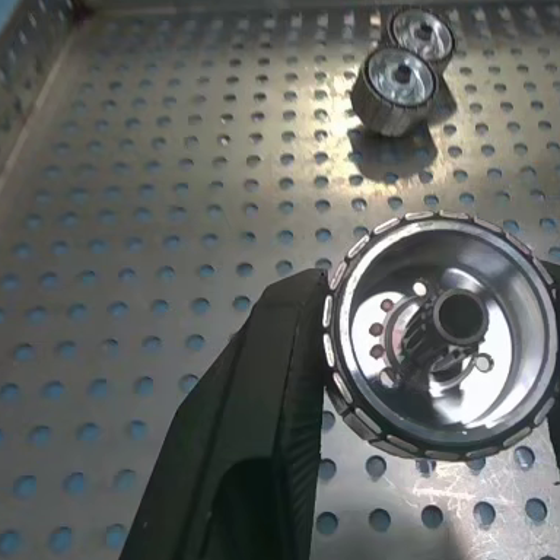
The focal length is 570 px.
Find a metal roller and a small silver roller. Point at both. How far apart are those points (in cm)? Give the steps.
Metal roller: pixel (394, 91), depth: about 24.2 cm
Small silver roller: pixel (416, 29), depth: about 25.4 cm
Offset in the image plane: about 3.2 cm
Depth offset = 25.4 - 24.2 = 1.2 cm
Total distance = sqrt(offset in the image plane^2 + depth offset^2) = sqrt(3.2^2 + 1.2^2) = 3.4 cm
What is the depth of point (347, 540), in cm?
15.2
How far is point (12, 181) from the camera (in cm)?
23.2
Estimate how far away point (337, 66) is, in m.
0.28
